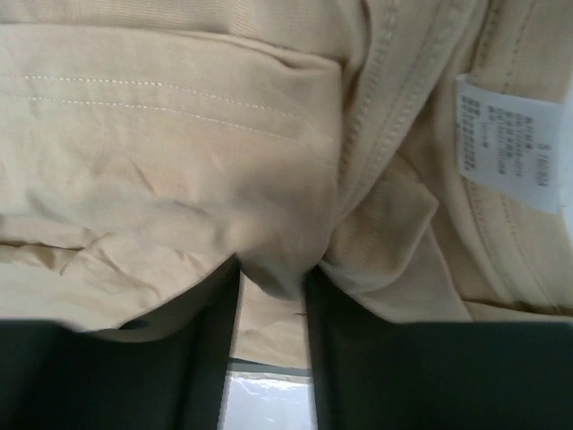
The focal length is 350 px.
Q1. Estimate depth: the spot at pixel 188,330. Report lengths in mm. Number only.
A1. 70

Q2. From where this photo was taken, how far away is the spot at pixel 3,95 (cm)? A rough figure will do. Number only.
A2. 11

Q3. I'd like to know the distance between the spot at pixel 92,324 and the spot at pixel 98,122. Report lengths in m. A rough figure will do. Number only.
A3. 0.20

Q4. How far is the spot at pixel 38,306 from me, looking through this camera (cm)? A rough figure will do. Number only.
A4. 27

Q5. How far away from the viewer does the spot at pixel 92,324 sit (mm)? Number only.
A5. 252

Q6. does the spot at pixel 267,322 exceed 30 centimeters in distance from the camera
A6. no

